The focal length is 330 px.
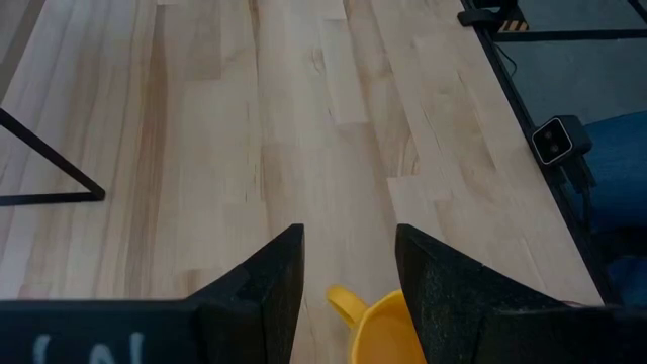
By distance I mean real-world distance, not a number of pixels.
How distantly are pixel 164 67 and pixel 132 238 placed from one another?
0.232 meters

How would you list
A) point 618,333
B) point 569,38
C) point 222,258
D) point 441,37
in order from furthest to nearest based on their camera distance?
point 569,38
point 441,37
point 222,258
point 618,333

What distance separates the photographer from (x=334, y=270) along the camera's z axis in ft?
1.085

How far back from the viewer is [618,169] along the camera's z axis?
0.510 m

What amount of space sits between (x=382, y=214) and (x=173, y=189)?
23.0 cm

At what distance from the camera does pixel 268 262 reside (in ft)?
0.251

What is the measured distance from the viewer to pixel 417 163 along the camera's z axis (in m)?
0.392

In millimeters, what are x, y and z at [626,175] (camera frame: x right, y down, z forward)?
(471, -15, 507)

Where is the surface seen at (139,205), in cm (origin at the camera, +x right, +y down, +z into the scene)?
(-19.8, 2.2, 34.5)

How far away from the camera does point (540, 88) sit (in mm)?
1579

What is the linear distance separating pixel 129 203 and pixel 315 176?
7.91 inches

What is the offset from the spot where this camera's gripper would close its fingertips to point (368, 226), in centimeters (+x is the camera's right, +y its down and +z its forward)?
(3.6, 2.6, 24.4)

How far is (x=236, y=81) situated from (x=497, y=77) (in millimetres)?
365

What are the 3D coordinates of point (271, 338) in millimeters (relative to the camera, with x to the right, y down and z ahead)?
(-11, 30, 65)

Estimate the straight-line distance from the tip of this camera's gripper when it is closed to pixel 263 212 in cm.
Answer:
25.4

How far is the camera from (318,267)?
0.331 meters

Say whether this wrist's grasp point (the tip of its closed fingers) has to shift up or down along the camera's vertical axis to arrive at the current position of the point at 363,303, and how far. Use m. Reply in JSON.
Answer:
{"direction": "down", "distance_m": 0.068}

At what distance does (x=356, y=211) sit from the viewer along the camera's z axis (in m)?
0.360

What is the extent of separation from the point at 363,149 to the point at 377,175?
3.8cm

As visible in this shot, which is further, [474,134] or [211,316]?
[474,134]

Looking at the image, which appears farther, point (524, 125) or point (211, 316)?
point (524, 125)

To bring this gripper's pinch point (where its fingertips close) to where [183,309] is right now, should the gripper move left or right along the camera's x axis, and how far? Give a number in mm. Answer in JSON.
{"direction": "left", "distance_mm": 25}

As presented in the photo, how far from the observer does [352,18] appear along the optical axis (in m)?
0.494

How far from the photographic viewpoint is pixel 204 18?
1.549 feet

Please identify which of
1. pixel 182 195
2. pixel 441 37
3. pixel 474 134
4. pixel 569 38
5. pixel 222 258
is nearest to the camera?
pixel 222 258

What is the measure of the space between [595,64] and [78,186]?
2.253 m

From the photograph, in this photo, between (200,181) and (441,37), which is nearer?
(200,181)
